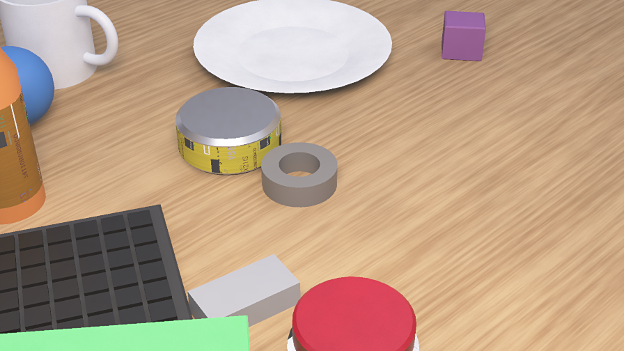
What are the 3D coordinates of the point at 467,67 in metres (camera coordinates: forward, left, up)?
(0.835, -0.148, 0.102)

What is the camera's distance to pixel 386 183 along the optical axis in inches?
27.21

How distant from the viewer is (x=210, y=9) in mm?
932

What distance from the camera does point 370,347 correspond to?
16.68 inches

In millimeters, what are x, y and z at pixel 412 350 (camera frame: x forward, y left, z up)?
(439, -50, -87)

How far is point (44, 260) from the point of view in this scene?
595 mm

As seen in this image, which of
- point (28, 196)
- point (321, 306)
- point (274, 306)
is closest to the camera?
point (321, 306)

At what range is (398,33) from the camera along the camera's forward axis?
0.890 m

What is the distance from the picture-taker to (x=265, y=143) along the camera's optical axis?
2.271 ft

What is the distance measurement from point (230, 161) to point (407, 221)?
0.146m

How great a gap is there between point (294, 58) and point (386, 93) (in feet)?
0.333

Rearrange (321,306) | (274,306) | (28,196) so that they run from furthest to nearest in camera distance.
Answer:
(28,196) → (274,306) → (321,306)

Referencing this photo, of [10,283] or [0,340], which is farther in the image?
[10,283]

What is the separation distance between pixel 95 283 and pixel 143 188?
12.5 cm

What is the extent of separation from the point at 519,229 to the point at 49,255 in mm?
336

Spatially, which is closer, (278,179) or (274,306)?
(274,306)

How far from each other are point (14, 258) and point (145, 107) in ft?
0.730

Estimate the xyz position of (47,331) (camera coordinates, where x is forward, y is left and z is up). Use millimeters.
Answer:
(473, 142, -84)

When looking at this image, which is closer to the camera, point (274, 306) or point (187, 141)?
point (274, 306)

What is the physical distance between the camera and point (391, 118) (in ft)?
2.509

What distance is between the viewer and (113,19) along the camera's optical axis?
91.3 centimetres

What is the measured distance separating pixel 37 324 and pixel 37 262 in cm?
5.8

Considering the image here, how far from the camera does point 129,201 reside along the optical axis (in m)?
0.672
